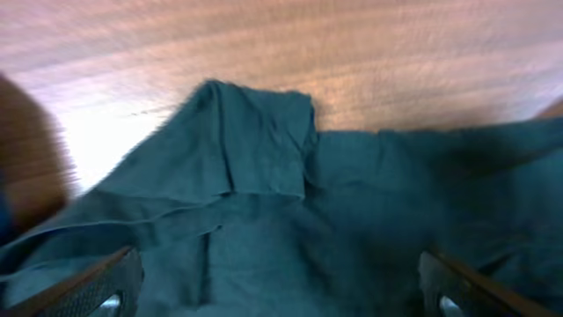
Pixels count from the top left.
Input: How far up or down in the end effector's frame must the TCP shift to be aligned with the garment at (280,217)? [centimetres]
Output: down 5.2
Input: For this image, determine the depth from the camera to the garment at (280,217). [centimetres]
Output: 19.9
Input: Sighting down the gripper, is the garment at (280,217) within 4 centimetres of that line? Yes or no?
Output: no
